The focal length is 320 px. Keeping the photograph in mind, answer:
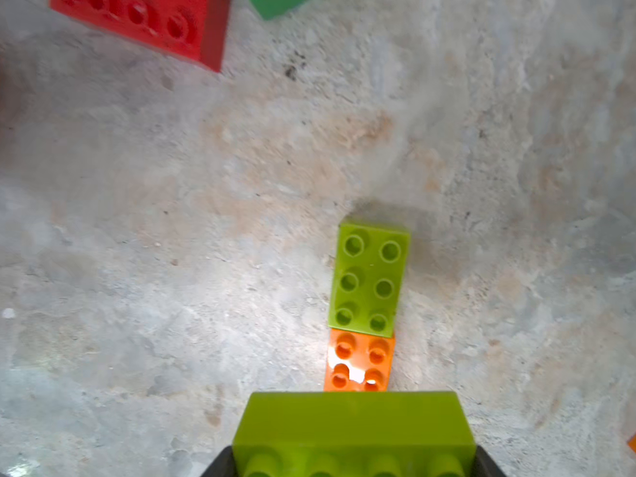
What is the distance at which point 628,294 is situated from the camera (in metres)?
0.14

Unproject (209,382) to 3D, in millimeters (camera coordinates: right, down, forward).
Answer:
(-65, 83, 199)

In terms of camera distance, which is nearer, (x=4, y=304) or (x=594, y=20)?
(x=594, y=20)

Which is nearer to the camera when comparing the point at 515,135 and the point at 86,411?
the point at 515,135

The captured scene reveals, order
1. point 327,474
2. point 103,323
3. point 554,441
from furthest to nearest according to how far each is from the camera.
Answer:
point 103,323
point 554,441
point 327,474

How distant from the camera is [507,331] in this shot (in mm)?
159

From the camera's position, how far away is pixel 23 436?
236 mm

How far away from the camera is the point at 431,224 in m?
0.16

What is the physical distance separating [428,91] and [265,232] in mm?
101

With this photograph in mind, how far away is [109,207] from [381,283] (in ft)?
0.50

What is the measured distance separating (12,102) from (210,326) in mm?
146

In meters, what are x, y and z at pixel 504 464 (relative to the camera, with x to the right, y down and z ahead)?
(0.111, 0.125, 0.172)

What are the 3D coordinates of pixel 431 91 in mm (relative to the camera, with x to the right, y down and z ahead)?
(52, -62, 150)

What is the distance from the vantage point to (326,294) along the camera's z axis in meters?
0.17

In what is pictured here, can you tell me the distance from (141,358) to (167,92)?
143mm

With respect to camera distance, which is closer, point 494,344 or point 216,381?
point 494,344

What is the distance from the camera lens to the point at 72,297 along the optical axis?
206mm

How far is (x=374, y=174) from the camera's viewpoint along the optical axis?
6.29 inches

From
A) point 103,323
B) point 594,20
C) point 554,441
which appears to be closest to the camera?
point 594,20

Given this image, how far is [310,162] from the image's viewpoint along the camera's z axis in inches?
6.50

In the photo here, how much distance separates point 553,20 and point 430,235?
9.7 cm

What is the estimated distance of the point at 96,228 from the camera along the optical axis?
0.640 feet

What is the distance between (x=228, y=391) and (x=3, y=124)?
0.589ft
